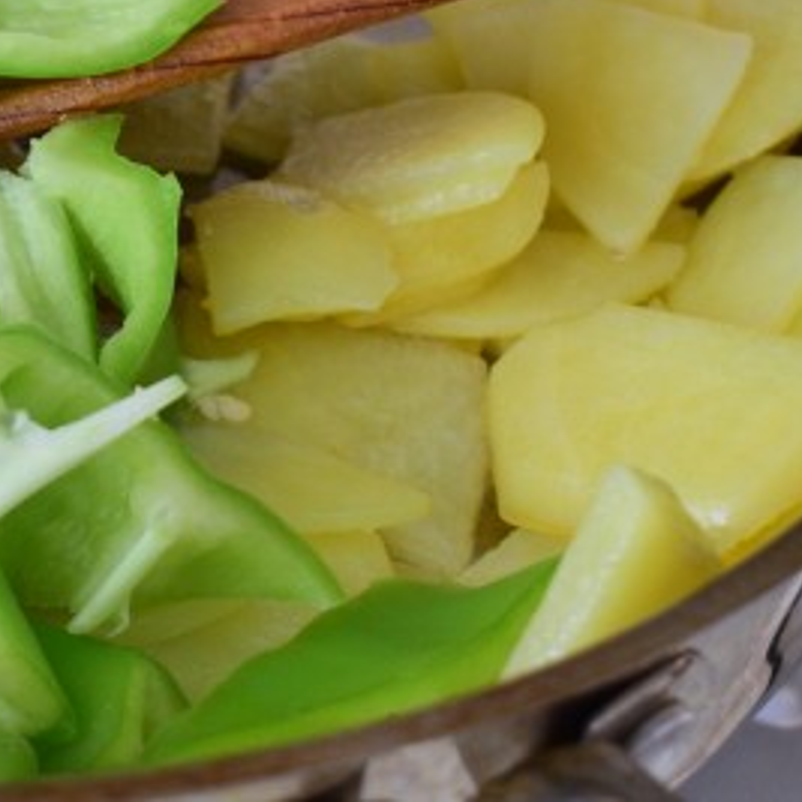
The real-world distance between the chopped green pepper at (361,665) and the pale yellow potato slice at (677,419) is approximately 0.065 m.
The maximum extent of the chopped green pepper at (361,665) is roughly 0.045 m.
